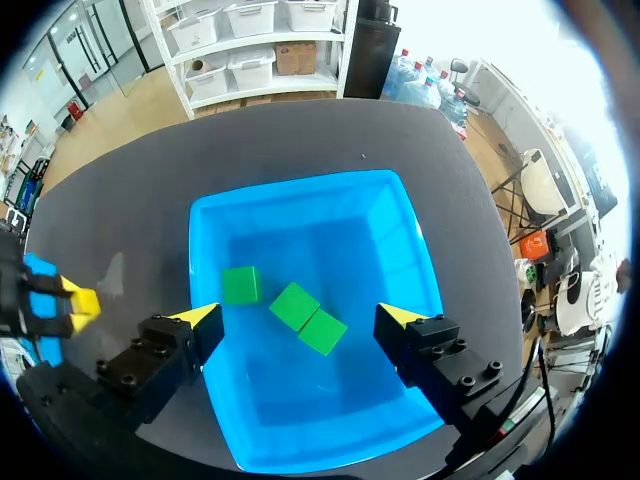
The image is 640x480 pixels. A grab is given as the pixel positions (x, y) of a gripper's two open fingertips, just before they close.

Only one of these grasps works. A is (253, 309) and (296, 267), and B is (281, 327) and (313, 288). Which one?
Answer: B

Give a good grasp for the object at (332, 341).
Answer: [[288, 338], [327, 296]]

